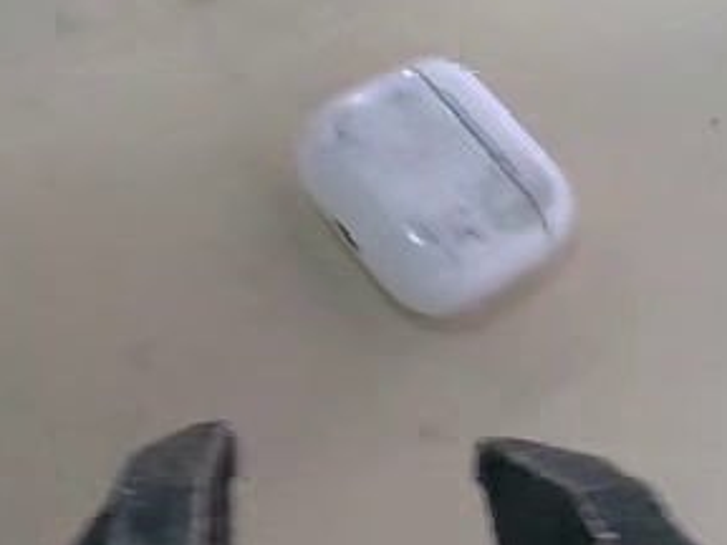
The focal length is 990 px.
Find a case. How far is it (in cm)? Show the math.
Location: (435, 187)
Opposite edges: (354, 87), (516, 284)
Span in pixels = √((516 − 354)² + (284 − 87)²) = 255 px
Physical span ≈ 5.3 cm
Depth = focal length × physical span / span in pixels = 990 × 5.3 / 255 = 20.6 cm
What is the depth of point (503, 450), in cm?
9.3
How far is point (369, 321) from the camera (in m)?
0.19
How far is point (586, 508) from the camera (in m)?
0.08
